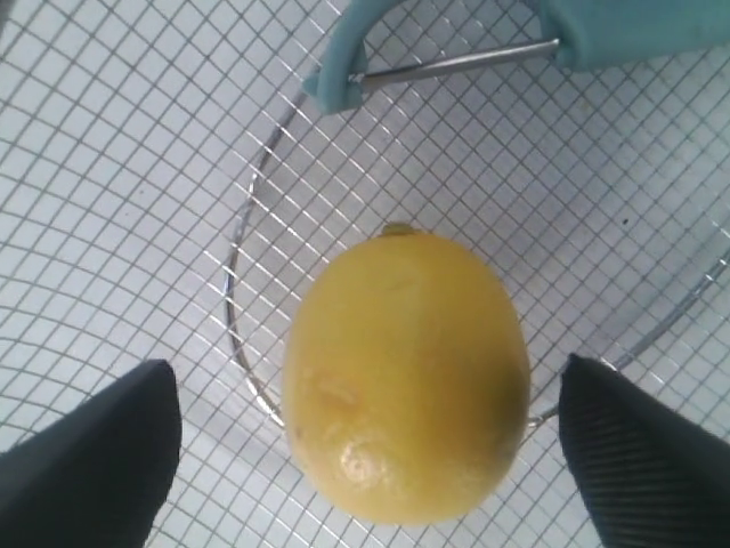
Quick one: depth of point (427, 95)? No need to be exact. ~15 cm
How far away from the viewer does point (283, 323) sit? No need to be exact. ~16 cm
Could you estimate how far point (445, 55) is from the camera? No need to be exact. ~15 cm
